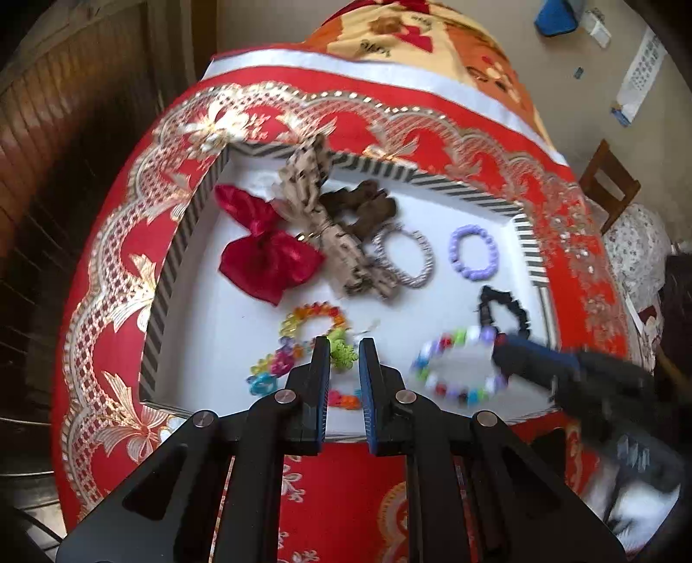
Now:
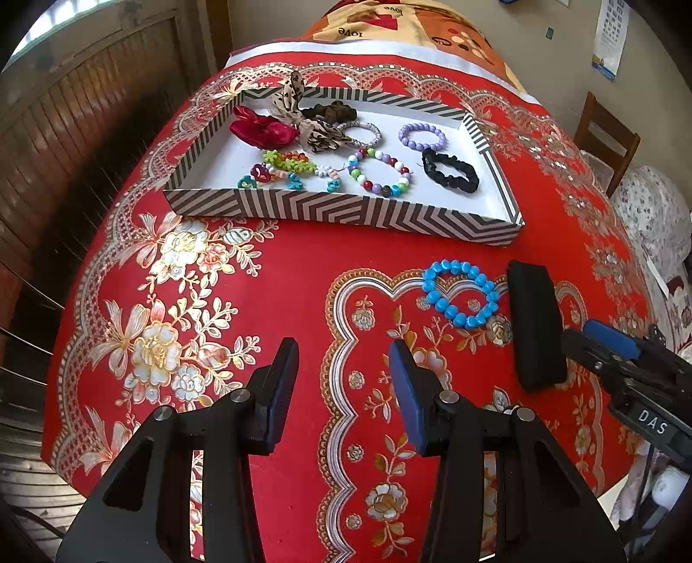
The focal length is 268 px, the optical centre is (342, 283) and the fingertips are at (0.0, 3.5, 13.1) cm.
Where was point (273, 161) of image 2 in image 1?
[294, 334]
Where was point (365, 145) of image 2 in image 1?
[415, 281]
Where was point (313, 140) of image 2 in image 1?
[350, 285]
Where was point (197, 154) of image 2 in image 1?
[173, 279]
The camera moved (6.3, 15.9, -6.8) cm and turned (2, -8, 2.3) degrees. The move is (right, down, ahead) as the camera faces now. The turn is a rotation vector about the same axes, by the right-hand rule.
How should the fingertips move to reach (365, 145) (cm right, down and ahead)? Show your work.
Same point in image 1: (415, 281)
Lens distortion: too large to triangulate
Depth ≈ 27.2 cm
Right of the camera ≈ 2.6 cm
Down from the camera ≈ -15.6 cm
Offset = (right, down, depth) - fingertips = (2.6, -15.6, 27.2) - (0.0, 3.5, 13.1) = (2.6, -19.1, 14.1) cm
Between the fingers? no
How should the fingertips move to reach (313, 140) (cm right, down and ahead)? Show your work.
Same point in image 1: (350, 285)
Lens distortion: too large to triangulate
Depth ≈ 25.7 cm
Right of the camera ≈ -3.1 cm
Down from the camera ≈ -15.3 cm
Offset = (right, down, depth) - fingertips = (-3.1, -15.3, 25.7) - (0.0, 3.5, 13.1) = (-3.1, -18.8, 12.6) cm
Between the fingers? no
